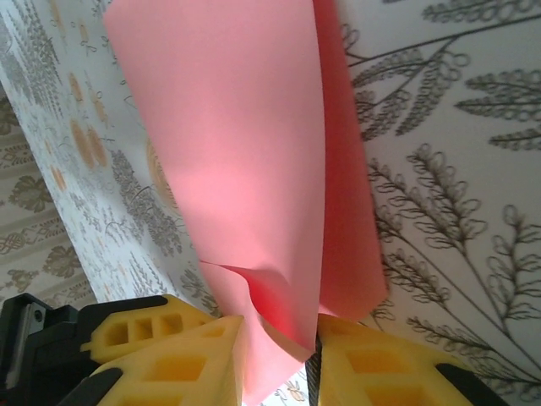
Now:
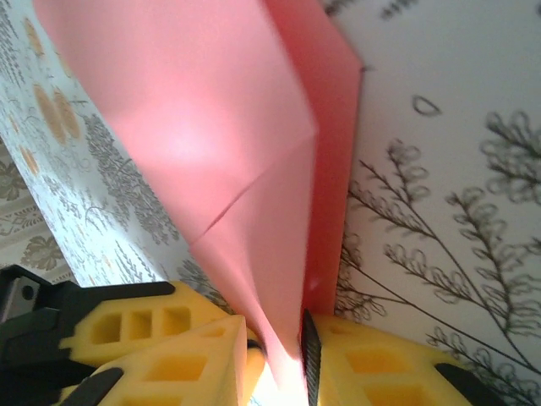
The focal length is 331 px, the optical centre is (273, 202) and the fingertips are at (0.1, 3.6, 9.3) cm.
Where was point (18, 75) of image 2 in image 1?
[58, 111]
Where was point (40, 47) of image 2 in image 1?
[80, 95]
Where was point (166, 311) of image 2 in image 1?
[162, 318]
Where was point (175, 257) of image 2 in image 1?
[179, 267]
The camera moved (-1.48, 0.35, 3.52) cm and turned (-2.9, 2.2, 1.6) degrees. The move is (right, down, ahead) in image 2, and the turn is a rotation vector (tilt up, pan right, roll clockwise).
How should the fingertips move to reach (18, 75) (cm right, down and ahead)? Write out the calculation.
Match in image 1: (58, 111)
Lens distortion: small
Without the rotation = (58, 111) rotated by (2.9, -2.2, -1.6) degrees = (33, 97)
Disparity in y = 97 - 75 = 22 px
Pixels from centre = 97 - 202 = -105 px
Depth = (focal length * move down - pixels from centre * move ahead) / disparity = (331 * 0.35 - (-105) * 3.52) / 22 = (115.85 - (-369.6)) / 22 = 485.45 / 22 = 22.1 cm
Right of the camera ≈ -17.3 cm
Down from the camera ≈ -8.6 cm
From the fingertips = (right, down, depth) - fingertips = (-17.3, -8.6, 22.1) - (0.1, 3.6, 9.3) = (-17.4, -12.2, 12.8) cm
Between the fingers? no
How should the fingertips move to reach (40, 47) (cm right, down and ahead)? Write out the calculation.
Match in image 1: (80, 95)
Lens distortion: small
Without the rotation = (80, 95) rotated by (2.9, -2.2, -1.6) degrees = (56, 79)
Disparity in y = 79 - 47 = 32 px
Pixels from centre = 79 - 202 = -123 px
Depth = (focal length * move down - pixels from centre * move ahead) / disparity = (331 * 0.35 - (-123) * 3.52) / 32 = (115.85 - (-432.96)) / 32 = 548.81 / 32 = 17.2 cm
Right of the camera ≈ -12.3 cm
Down from the camera ≈ -8.2 cm
From the fingertips = (right, down, depth) - fingertips = (-12.3, -8.2, 17.2) - (0.1, 3.6, 9.3) = (-12.4, -11.8, 7.9) cm
Between the fingers? no
